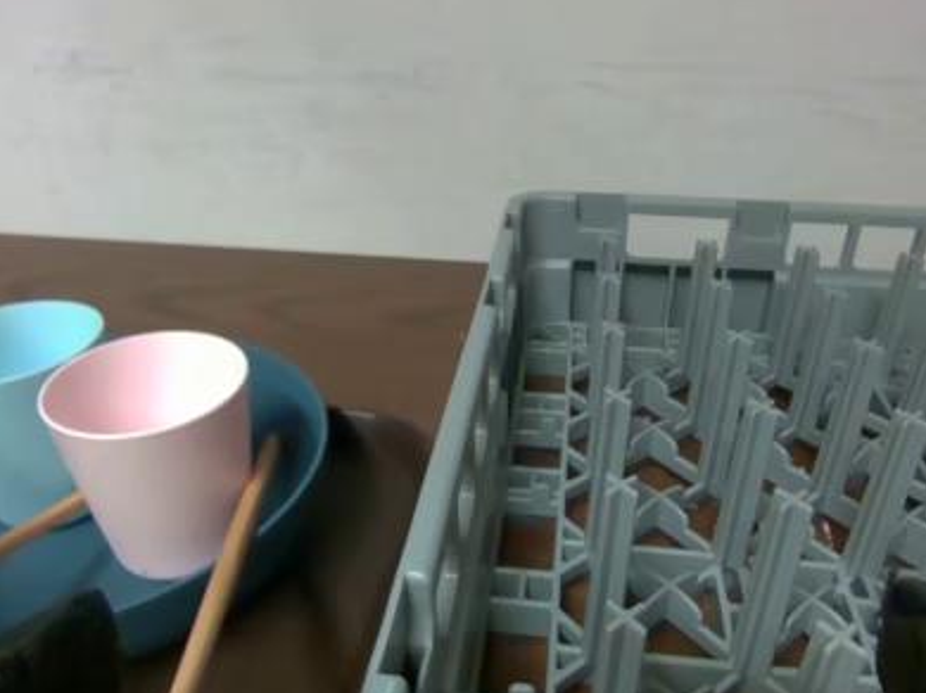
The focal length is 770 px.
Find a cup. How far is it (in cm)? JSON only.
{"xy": [148, 399], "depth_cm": 32.8}
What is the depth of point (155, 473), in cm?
27.9
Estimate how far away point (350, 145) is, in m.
0.596
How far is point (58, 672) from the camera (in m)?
0.083
